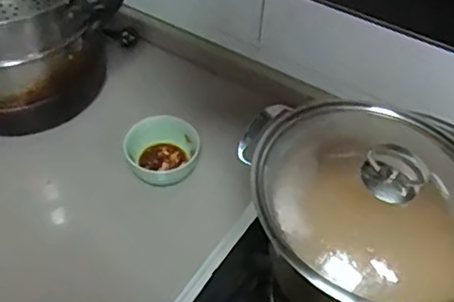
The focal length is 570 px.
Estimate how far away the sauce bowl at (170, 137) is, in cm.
84.5
